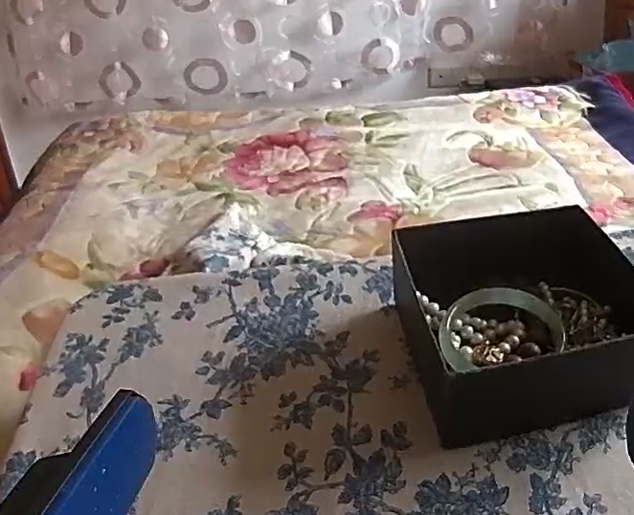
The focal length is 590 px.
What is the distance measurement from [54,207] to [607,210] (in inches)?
40.54

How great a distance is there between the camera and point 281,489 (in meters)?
0.276

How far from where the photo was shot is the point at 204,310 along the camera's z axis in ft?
1.314

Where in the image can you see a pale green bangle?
(502,327)

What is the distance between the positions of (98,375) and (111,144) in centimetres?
106.4

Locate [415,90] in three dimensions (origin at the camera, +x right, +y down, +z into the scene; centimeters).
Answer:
(36.8, -63.8, 216.8)

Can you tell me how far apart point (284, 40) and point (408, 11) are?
465mm

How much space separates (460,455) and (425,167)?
94.6 cm

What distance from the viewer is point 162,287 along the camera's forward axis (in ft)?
1.397

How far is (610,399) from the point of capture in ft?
0.909

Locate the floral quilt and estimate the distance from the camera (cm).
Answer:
[337, 174], 116.8 cm

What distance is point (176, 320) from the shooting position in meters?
0.394

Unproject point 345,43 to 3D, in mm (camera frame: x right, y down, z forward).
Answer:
(92, -781, 2061)

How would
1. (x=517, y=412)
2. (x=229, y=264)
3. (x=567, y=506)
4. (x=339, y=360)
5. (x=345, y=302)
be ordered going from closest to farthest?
(x=567, y=506) < (x=517, y=412) < (x=339, y=360) < (x=345, y=302) < (x=229, y=264)

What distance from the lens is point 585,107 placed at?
1.333 m

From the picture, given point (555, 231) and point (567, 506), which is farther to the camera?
point (555, 231)

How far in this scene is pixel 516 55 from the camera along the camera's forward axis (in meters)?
2.081

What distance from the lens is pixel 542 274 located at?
1.194ft

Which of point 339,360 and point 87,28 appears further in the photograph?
point 87,28
